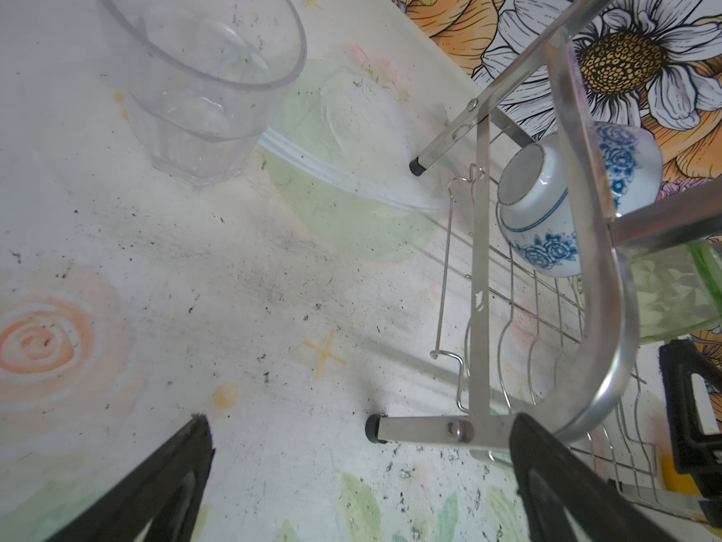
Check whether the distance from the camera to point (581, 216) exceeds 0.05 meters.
Yes.
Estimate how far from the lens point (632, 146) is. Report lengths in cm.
Estimated at 19.2 centimeters.
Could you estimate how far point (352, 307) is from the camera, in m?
It's about 0.224 meters away.
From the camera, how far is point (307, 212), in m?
0.227 meters or so.
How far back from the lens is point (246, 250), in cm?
Looks like 19.5 centimeters.
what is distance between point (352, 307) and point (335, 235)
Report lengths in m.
The distance is about 0.053 meters.
